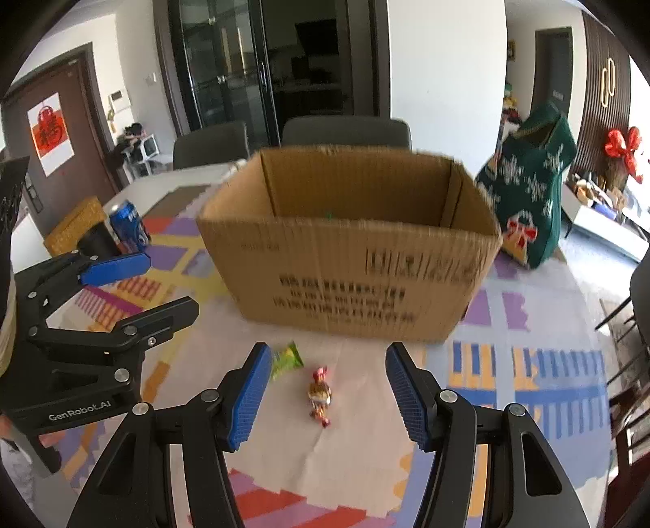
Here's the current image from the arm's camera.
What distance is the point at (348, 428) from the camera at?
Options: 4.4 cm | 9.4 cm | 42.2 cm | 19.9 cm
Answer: 19.9 cm
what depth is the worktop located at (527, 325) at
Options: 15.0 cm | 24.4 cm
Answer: 24.4 cm
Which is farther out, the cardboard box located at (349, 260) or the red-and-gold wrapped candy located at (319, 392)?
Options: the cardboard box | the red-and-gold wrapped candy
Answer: the red-and-gold wrapped candy
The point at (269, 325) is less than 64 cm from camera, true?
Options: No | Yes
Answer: Yes
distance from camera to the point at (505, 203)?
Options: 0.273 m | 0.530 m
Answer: 0.273 m
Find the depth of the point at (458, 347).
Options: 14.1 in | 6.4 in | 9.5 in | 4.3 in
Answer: 9.5 in
